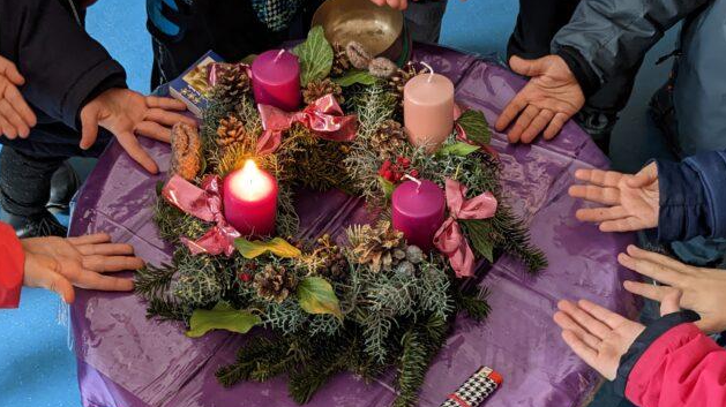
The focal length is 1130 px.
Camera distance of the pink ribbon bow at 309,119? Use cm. 118 cm.
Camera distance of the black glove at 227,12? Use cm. 142 cm.
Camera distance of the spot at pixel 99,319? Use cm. 114 cm.
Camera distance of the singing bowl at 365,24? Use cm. 127 cm.
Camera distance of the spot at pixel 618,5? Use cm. 138 cm.
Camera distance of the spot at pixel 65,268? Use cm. 114 cm.
